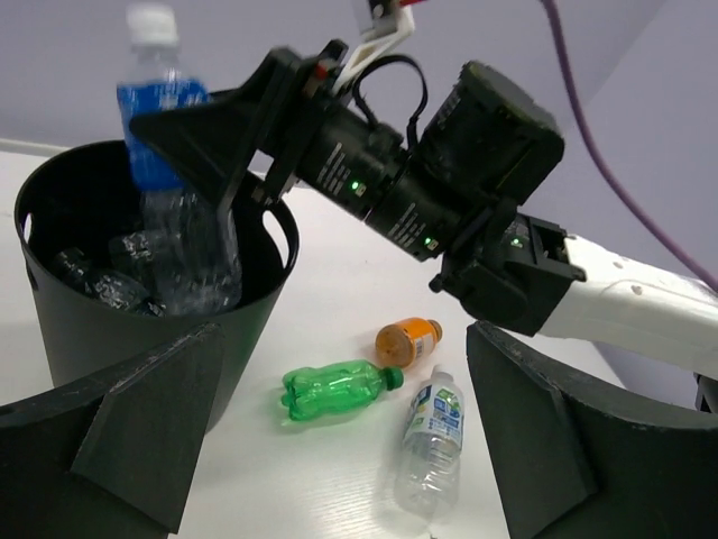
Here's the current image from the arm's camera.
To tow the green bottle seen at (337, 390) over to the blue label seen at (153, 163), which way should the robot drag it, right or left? left
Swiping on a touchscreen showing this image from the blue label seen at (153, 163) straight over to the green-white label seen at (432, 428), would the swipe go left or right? right
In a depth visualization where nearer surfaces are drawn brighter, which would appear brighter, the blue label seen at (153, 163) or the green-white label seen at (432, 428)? the blue label
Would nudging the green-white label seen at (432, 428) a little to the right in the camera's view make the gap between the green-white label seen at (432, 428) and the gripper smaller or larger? larger
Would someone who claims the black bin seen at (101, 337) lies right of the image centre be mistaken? yes
